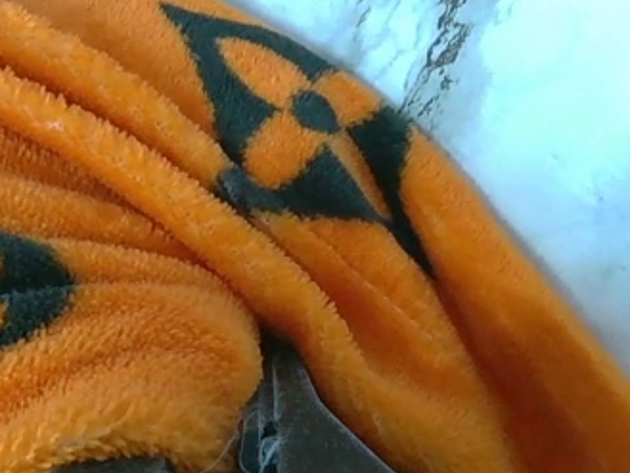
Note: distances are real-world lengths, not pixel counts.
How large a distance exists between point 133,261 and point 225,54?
52 millimetres

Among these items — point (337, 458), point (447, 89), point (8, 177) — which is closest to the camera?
point (337, 458)

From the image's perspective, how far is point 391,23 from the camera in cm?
15.1

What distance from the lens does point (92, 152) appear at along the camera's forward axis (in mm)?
125

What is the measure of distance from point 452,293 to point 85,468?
7.8 centimetres

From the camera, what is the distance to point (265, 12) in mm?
167

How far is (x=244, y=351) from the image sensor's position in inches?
4.65

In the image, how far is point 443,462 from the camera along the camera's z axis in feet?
0.416

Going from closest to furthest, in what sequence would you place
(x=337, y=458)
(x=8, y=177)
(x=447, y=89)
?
(x=337, y=458) → (x=8, y=177) → (x=447, y=89)

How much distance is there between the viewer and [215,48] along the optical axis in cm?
15.1

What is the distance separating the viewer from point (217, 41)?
0.499ft

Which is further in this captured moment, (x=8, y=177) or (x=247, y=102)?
(x=247, y=102)

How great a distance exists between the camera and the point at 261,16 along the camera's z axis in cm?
16.8

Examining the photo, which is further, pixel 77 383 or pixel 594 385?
pixel 594 385

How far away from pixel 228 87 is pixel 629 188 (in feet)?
0.246

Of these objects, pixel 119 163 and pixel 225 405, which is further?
pixel 119 163

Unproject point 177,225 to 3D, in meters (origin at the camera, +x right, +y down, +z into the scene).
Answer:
(-0.023, -0.002, 0.126)

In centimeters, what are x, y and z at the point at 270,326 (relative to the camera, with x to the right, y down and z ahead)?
(-0.8, 1.5, 12.8)

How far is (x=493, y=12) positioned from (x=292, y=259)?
0.058 meters

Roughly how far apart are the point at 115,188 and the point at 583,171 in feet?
0.264

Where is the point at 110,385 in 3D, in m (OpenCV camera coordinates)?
(-0.027, 0.020, 0.099)

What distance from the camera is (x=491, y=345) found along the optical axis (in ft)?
0.447

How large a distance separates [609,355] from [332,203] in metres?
0.056
